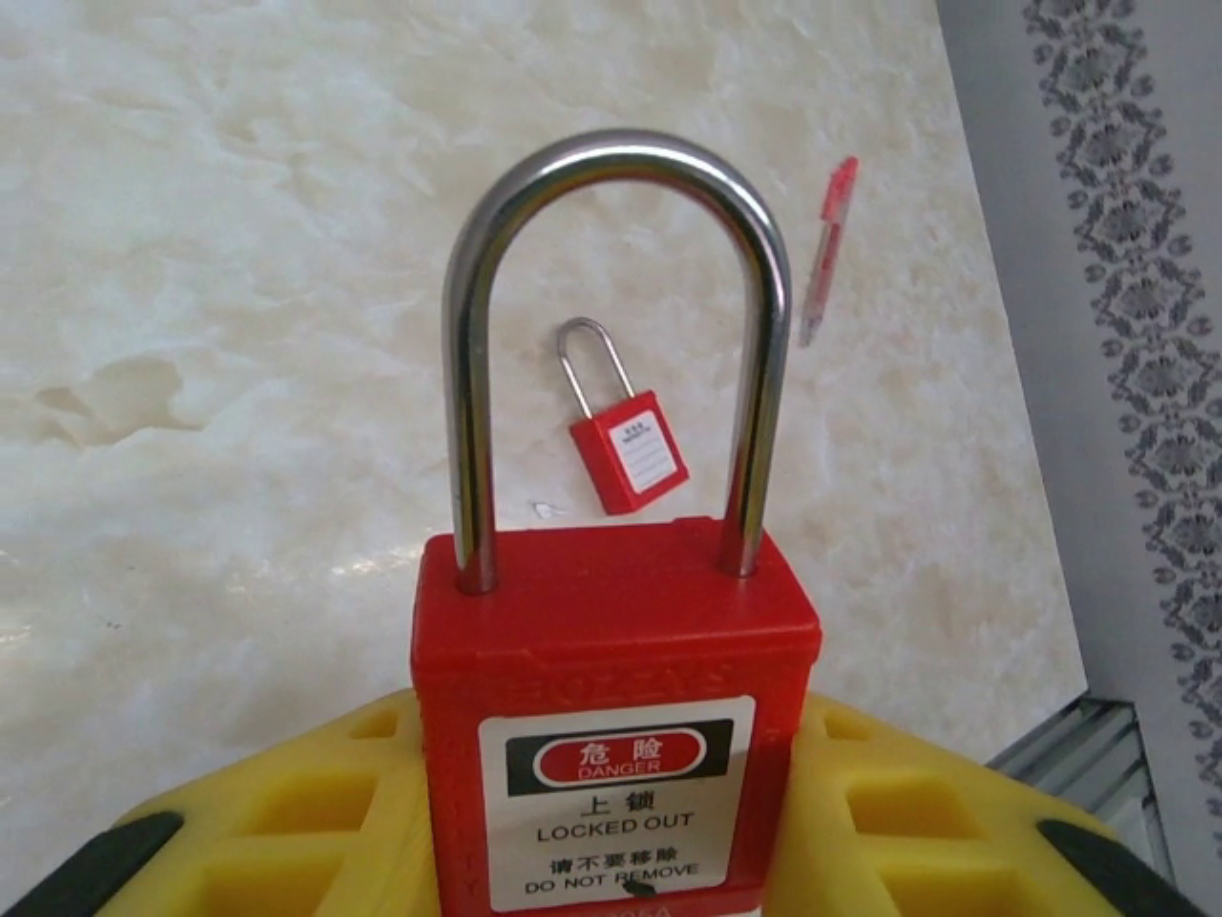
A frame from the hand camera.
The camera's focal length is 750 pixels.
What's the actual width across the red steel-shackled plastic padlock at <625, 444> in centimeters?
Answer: 4.1
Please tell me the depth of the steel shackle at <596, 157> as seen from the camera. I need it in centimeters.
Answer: 5.7
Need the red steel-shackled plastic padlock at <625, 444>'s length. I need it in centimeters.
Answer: 9.1
